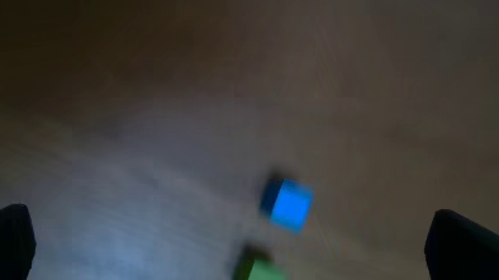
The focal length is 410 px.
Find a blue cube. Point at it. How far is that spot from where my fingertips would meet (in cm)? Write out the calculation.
Where the fingertips would meet: at (226, 235), depth ≈ 9.6 cm
Blue cube: at (286, 198), depth ≈ 30.3 cm
Forward = object depth - fingertip depth = 30.3 - 9.6 = 20.7 cm
Right of the fingertips ≈ 4.5 cm
Down from the fingertips ≈ 4.9 cm
Distance = sqrt(forward^2 + right^2 + down^2) = sqrt(20.7^2 + 4.5^2 + 4.9^2) = 21.7 cm
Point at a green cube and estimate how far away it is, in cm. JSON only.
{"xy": [257, 278], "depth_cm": 28.7}
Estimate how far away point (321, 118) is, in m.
0.348
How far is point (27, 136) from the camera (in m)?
0.285
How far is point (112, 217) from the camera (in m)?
0.291
